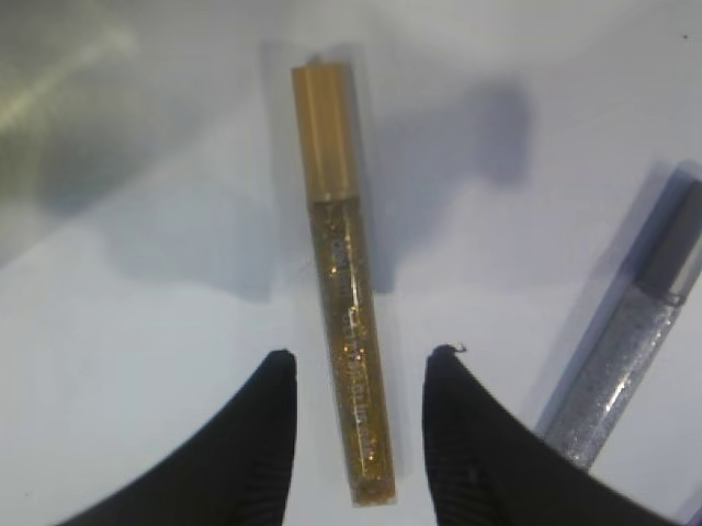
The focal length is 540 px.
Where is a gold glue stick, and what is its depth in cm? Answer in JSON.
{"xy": [320, 92], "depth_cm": 13.7}
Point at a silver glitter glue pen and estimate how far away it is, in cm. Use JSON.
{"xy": [596, 400], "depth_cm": 16.6}
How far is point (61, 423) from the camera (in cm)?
16.6
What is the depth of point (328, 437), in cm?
17.2
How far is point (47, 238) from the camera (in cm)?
15.0
